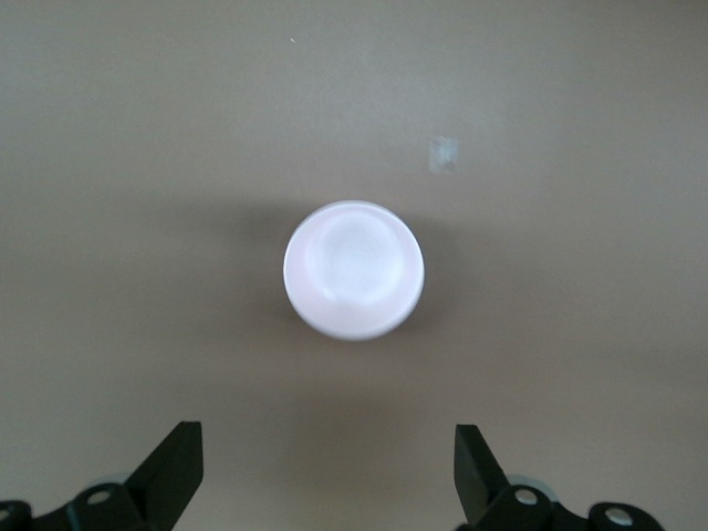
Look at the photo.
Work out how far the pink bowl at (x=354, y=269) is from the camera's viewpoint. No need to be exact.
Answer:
roughly 40 centimeters
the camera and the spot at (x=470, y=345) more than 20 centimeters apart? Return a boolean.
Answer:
true
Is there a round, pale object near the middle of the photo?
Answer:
Yes, a round, pale object sits near the middle.
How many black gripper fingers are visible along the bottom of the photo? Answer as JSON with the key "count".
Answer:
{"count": 2}
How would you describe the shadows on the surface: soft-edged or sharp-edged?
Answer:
Soft-edged and diffuse
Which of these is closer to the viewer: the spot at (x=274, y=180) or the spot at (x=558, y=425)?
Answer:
the spot at (x=274, y=180)
